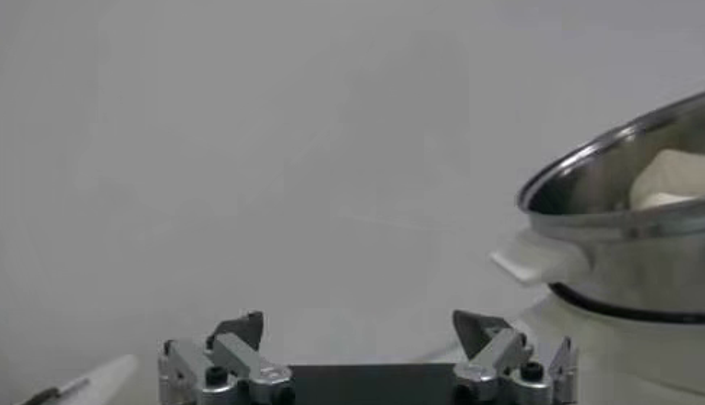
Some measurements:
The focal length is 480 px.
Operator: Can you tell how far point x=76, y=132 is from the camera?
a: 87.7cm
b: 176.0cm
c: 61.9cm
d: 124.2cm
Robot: c
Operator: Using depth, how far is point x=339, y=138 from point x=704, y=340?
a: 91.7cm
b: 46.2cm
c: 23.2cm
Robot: b
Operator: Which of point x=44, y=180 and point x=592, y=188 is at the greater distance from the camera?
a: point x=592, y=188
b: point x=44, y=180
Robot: b
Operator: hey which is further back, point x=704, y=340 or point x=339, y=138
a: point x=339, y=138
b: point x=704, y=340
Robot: a
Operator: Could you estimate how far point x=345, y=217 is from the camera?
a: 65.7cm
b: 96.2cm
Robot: a
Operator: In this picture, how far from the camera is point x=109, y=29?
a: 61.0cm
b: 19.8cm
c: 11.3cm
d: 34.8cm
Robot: a
